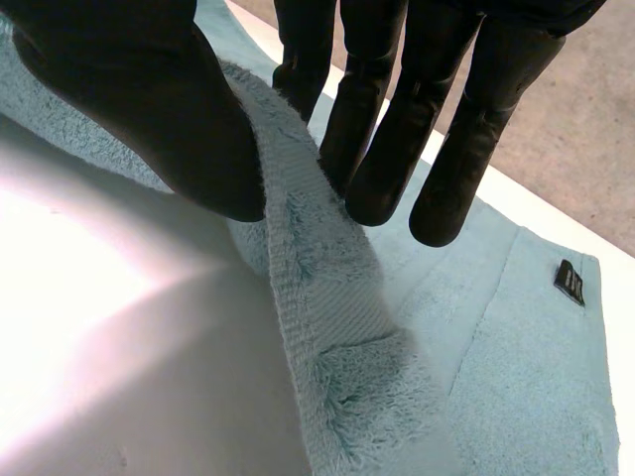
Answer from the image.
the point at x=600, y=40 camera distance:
0.515 metres.
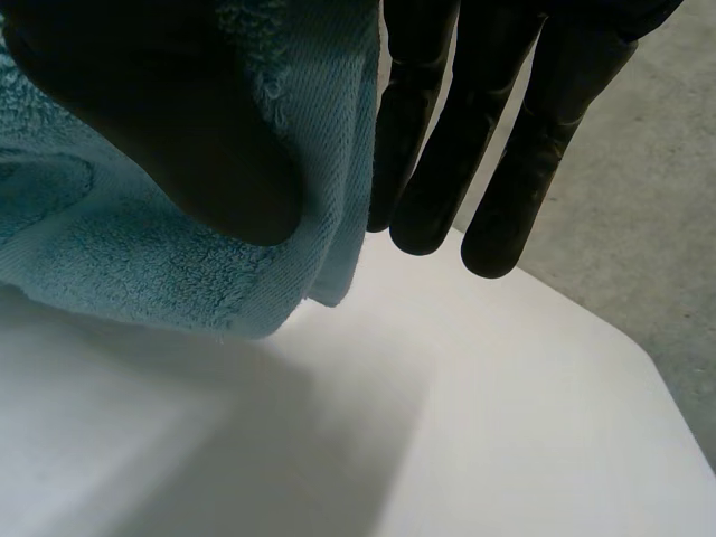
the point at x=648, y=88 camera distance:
0.547 metres.
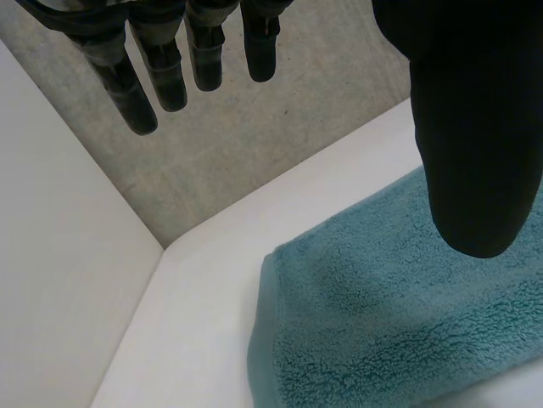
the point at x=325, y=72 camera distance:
0.629 metres.
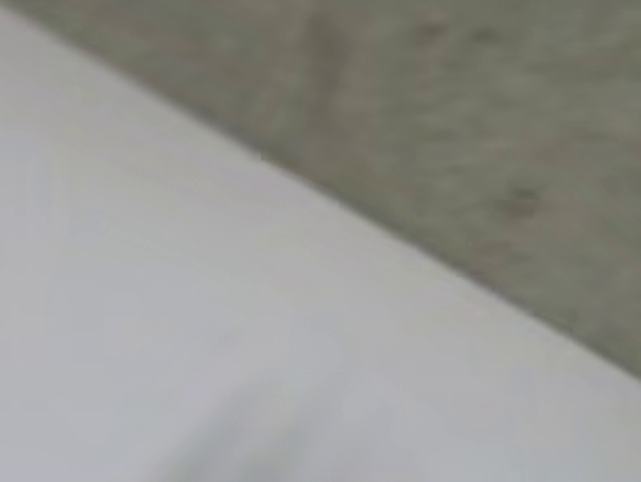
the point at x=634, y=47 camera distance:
0.651 metres.
